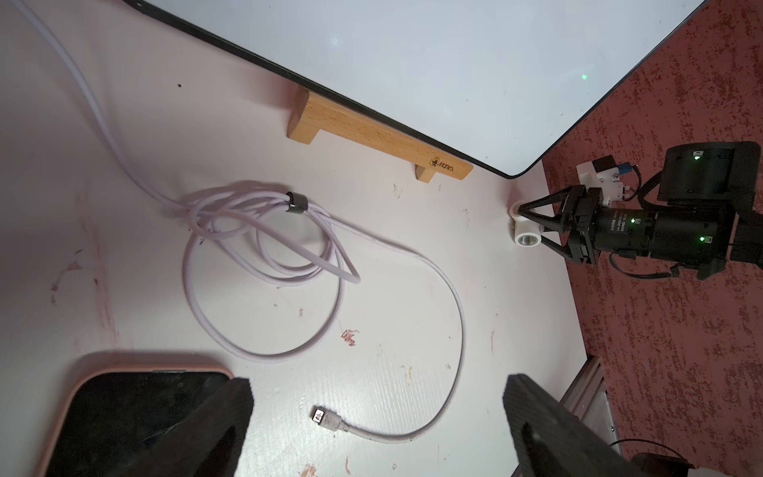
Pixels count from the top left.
The planar move that aligns the end effector with the wooden stand at (319, 113) is 4.2 cm left and 7.5 cm up.
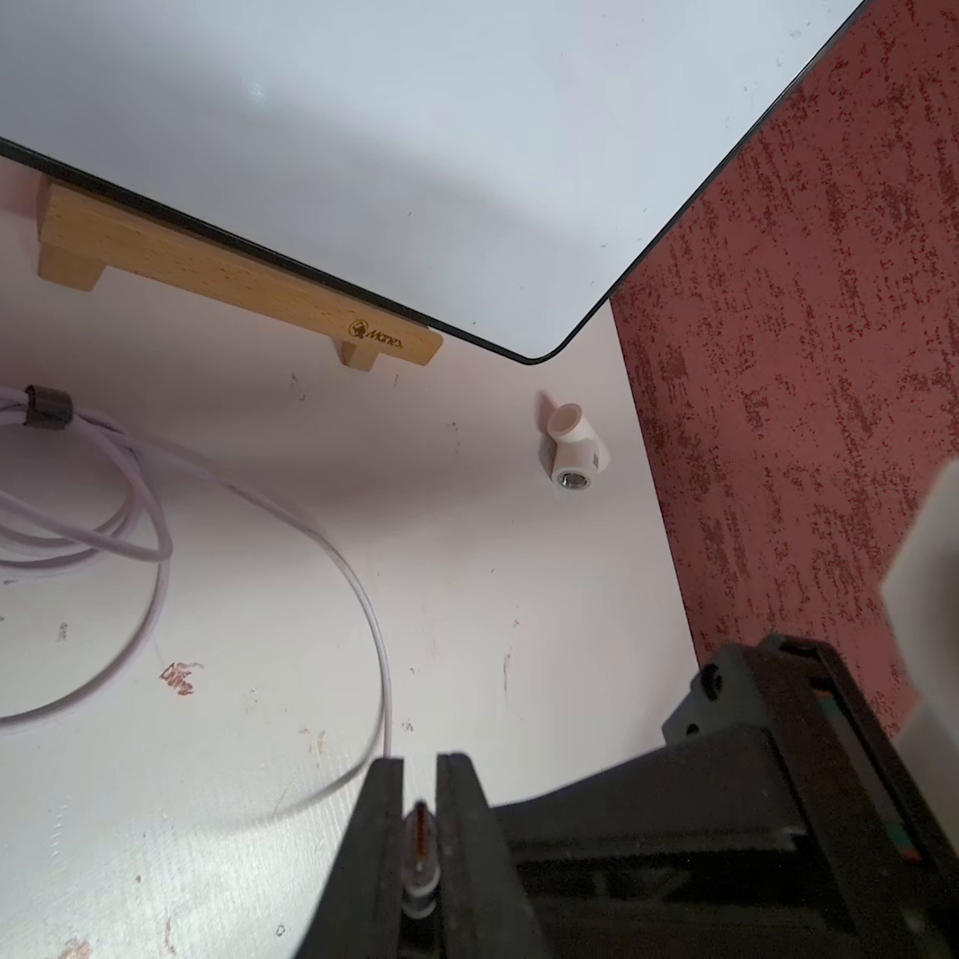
The planar move that aligns the end effector with the wooden stand at (93, 234) is 11.8 cm left and 7.3 cm up.
